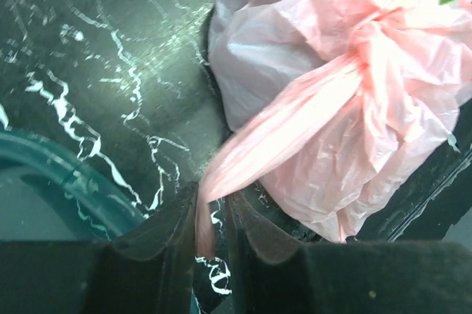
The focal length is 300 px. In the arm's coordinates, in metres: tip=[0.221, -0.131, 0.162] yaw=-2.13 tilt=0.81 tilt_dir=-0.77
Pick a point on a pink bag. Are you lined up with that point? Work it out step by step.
Pink bag: at (351, 64)
Where the gripper would land if lowered vertically: (210, 190)
Error right in the picture ≈ 0.075 m
Error up in the picture ≈ 0.063 m
Picture right, in the arm's axes = (cos(yaw), sin(yaw)) = (cos(-2.13), sin(-2.13)) = (-0.531, -0.848)
Picture up, in the arm's axes = (-sin(yaw), cos(yaw)) = (0.848, -0.531)
Move = error right × picture right + error up × picture up = 0.075 × (-0.531, -0.848) + 0.063 × (0.848, -0.531) = (0.014, -0.097) m
New position = tip + move = (0.221, -0.131) + (0.014, -0.097) = (0.235, -0.228) m
Length of the move = √(0.014² + (-0.097)²) = 0.098 m
Lined up (within 0.02 m)? 0.098 ≥ 0.02, so no
